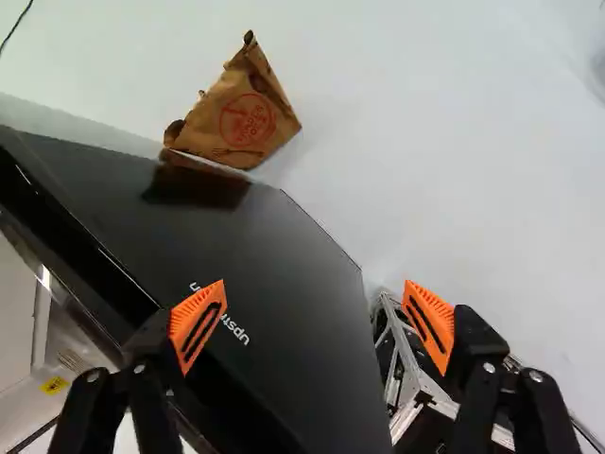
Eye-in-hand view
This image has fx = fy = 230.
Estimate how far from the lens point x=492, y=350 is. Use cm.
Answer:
~11.4 centimeters
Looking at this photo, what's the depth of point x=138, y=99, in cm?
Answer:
~100.3 centimeters
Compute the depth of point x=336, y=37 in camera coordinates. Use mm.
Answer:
~832 millimeters
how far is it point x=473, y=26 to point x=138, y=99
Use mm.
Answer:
~1369 millimeters
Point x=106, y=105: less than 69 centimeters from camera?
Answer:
no
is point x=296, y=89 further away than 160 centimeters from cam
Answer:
no
